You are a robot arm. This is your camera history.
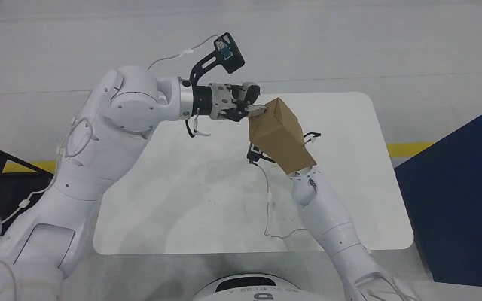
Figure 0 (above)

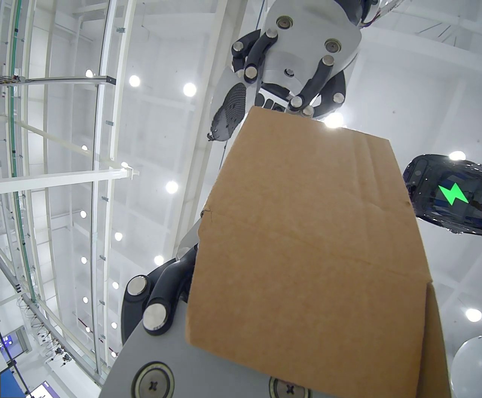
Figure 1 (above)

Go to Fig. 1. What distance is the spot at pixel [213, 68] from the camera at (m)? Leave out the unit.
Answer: 2.80
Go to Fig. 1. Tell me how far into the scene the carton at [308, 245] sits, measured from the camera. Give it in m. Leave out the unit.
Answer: 0.06
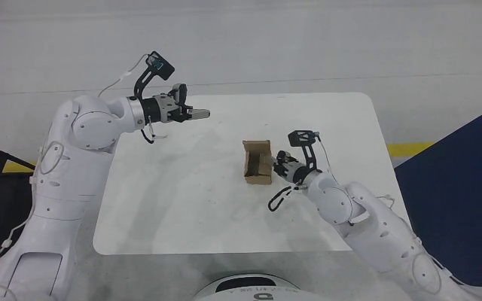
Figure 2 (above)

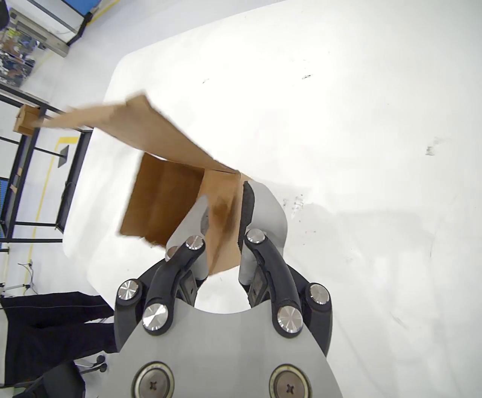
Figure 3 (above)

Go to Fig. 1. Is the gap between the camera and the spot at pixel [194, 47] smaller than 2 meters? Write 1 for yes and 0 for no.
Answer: 0
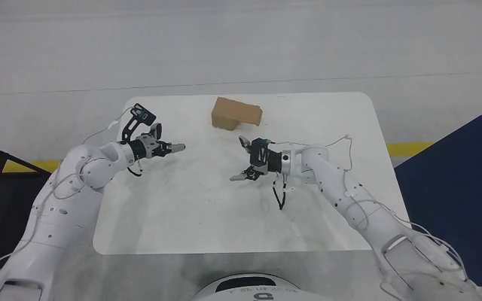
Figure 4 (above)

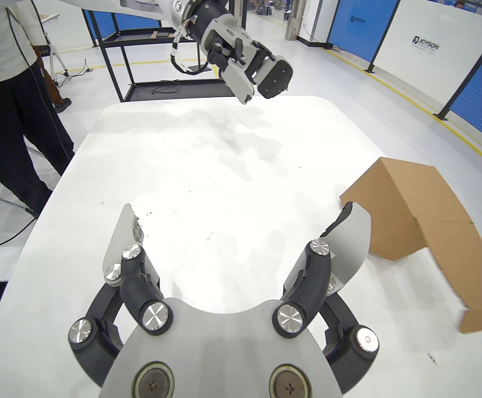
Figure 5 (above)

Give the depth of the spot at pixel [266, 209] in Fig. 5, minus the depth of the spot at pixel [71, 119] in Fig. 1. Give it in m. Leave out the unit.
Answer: -3.94
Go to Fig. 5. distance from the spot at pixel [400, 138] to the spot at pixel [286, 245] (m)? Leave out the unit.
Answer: 2.18
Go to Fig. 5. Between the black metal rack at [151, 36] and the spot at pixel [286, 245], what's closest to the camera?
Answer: spot at pixel [286, 245]
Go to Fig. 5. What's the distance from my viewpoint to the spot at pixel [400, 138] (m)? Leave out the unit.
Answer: 1.59
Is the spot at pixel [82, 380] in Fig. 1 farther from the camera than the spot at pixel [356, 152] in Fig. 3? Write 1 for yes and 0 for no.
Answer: 1
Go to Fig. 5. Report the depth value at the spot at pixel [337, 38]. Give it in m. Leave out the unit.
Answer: 2.87
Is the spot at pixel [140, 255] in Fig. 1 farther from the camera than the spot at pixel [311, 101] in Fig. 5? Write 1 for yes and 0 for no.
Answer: 1
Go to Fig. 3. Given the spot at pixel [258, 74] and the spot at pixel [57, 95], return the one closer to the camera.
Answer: spot at pixel [258, 74]
